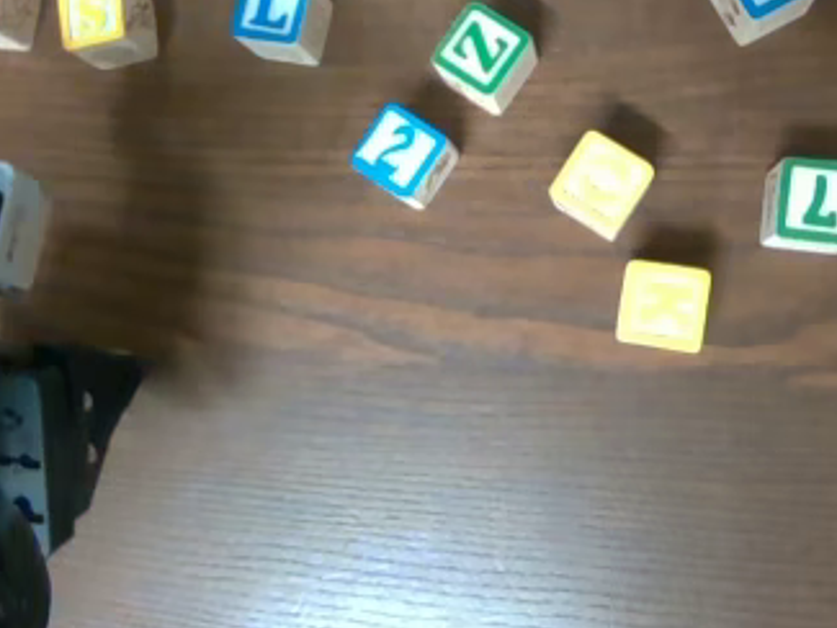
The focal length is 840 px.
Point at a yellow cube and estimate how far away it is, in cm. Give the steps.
Pixel: (660, 312)
Opposite edges: (621, 300), (707, 313)
Size in the image = √((707 - 621)² + (313 - 300)²) = 87 px
Physical size ≈ 3.1 cm
Distance = focal length × physical size / size in the image = 840 × 3.1 / 87 = 29.9 cm
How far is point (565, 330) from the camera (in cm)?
34.2
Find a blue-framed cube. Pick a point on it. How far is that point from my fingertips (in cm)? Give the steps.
Where the fingertips would meet: pixel (435, 554), depth ≈ 9.5 cm
Blue-framed cube: pixel (282, 9), depth ≈ 34.5 cm
Forward = object depth - fingertip depth = 34.5 - 9.5 = 25.0 cm
Right of the fingertips ≈ -6.4 cm
Down from the fingertips ≈ -13.3 cm
Straight-line distance = √(forward² + right² + down²) = √(25.0² + (-6.4)² + (-13.3)²) = 29.0 cm
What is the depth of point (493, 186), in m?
0.353
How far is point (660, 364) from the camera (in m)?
0.334
